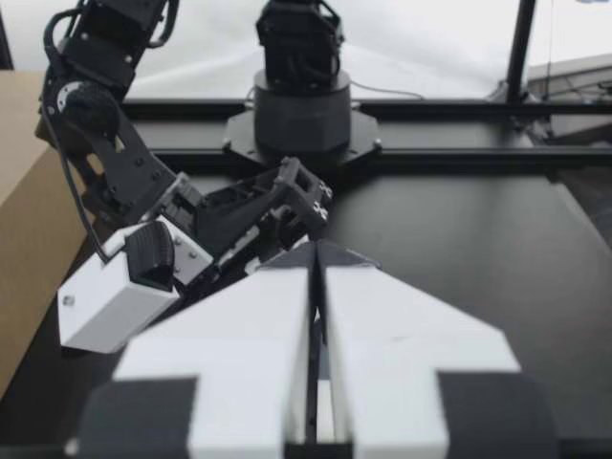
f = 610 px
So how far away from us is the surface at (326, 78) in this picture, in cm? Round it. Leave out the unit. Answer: 68
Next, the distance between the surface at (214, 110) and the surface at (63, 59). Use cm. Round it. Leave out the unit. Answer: 55
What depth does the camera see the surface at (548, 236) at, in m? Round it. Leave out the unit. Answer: 0.64
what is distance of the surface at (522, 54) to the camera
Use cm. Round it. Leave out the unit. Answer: 87
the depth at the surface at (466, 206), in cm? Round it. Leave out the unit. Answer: 69
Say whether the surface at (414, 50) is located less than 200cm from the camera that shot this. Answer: Yes
